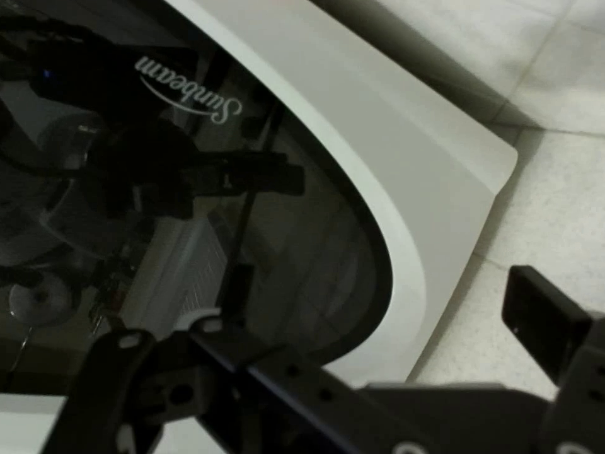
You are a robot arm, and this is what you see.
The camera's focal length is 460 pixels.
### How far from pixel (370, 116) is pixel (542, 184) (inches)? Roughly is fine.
Roughly 5 inches.

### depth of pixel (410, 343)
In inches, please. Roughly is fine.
It's roughly 11 inches from the lens.

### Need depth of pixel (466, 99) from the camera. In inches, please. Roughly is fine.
The camera is 12 inches from pixel (466, 99).

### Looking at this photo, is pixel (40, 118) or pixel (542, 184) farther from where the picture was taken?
Pixel (542, 184) is further away.

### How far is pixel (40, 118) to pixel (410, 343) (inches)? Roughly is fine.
The distance is about 9 inches.

